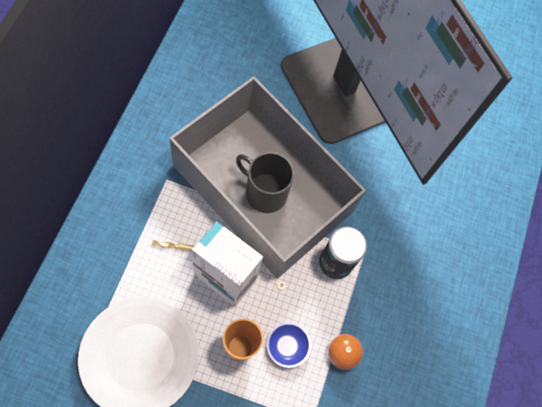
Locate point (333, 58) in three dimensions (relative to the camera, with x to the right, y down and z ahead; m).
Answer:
(0.132, -0.308, 1.377)

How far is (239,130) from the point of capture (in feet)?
4.277

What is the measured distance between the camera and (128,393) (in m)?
1.109

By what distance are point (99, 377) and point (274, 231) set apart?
40.1 cm

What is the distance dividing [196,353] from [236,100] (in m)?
0.468

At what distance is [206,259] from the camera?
3.401ft

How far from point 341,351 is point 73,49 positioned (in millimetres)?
858

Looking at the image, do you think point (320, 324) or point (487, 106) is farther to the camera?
point (320, 324)

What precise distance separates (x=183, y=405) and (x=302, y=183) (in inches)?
18.32

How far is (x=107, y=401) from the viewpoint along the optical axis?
1092 mm

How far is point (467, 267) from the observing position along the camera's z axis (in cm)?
124.8

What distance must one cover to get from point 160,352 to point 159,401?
0.273 feet

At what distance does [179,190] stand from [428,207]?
49.1cm

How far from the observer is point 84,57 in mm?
1493

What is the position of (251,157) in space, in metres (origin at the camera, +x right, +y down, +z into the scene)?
(-0.039, -0.091, 1.285)

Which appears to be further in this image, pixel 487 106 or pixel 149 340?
pixel 149 340

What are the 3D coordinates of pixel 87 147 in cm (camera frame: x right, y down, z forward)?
(-48.0, -14.8, 173.2)

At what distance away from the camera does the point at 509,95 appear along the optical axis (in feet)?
4.582

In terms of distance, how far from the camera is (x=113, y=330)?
114.2cm

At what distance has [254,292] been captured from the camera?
119.4 centimetres
